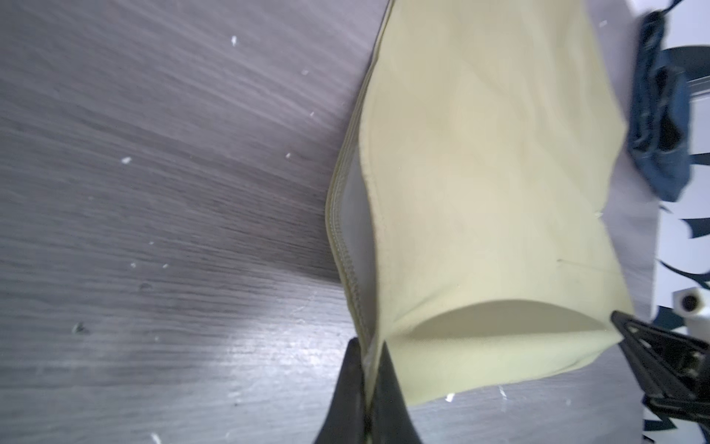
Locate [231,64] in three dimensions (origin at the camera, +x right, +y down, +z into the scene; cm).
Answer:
(-6.7, -7.0, 12.6)

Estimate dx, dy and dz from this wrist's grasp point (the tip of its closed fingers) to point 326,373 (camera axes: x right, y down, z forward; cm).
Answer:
(-2.2, 4.1, 5.8)

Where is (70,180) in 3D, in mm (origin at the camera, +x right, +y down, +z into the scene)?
(-116, -12, 98)

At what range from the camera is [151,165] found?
0.362 feet

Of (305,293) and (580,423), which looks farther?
(580,423)

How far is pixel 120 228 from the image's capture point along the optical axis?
10.5 cm

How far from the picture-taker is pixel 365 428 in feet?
0.205

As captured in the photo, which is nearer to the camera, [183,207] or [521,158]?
[183,207]

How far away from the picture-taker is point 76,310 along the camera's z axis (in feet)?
0.325

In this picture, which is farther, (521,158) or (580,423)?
(580,423)

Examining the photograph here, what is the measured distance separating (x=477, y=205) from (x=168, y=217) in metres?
0.194

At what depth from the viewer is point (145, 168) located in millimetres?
109

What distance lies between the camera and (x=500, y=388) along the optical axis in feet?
0.794

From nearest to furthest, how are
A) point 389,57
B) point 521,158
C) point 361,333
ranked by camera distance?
1. point 361,333
2. point 389,57
3. point 521,158

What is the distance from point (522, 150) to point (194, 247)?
0.859ft

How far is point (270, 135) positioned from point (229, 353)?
0.355 feet

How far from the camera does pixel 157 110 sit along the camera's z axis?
0.111 m

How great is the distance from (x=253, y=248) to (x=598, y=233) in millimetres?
436

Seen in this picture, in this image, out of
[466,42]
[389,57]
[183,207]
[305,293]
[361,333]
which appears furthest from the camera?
[466,42]

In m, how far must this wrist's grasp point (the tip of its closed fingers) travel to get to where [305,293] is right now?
0.061

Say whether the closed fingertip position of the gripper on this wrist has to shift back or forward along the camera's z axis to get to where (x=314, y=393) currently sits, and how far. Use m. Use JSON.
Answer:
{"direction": "forward", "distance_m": 0.054}

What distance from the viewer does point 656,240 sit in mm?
521

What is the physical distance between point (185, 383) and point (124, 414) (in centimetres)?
2.2

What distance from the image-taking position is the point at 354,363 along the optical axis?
78 millimetres

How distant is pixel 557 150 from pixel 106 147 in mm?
356

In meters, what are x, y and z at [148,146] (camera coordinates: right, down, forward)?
(-0.095, -0.027, 0.110)

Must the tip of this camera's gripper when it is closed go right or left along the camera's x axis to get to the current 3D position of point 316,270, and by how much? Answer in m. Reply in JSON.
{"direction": "left", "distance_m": 0.027}
